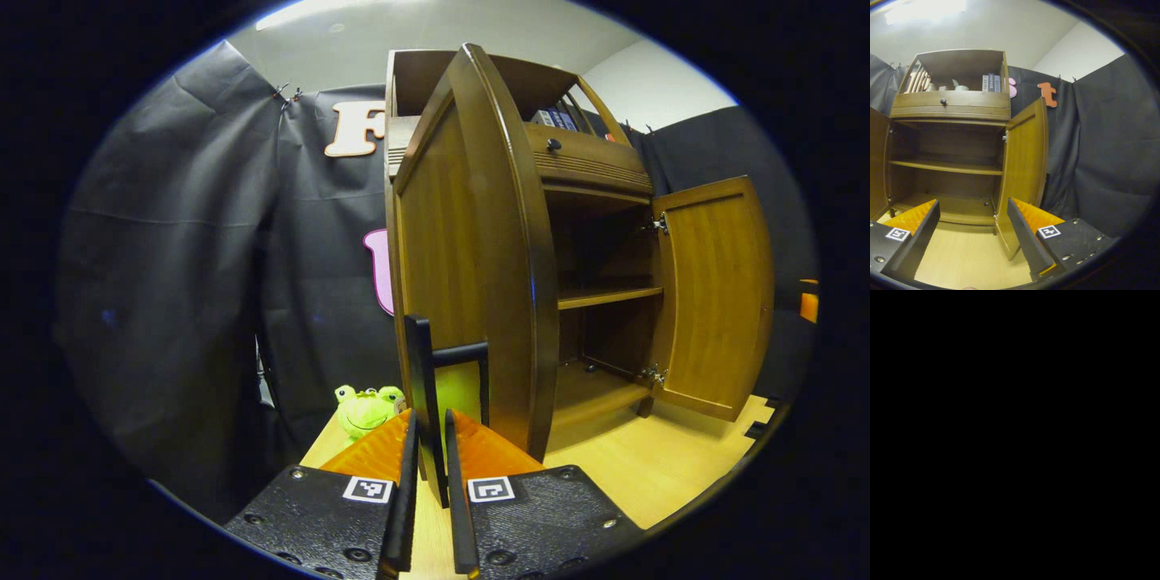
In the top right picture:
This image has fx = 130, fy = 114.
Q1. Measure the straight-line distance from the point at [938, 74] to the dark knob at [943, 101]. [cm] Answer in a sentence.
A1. Measured point to point, the point at [938, 74] and the dark knob at [943, 101] are 63.4cm apart.

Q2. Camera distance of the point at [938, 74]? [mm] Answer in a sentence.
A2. The estimated depth of the point at [938, 74] from the camera is 767mm.

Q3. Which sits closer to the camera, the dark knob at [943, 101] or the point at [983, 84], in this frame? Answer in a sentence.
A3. Of the dark knob at [943, 101] and the point at [983, 84], nearest the camera position is the dark knob at [943, 101].

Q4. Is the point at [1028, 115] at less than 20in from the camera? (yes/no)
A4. yes

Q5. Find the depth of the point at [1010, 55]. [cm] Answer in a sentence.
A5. The distance between the lens and the point at [1010, 55] is 206.3cm.

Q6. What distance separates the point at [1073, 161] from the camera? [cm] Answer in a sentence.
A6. Along the camera's viewing axis, the point at [1073, 161] is 104.5cm out.

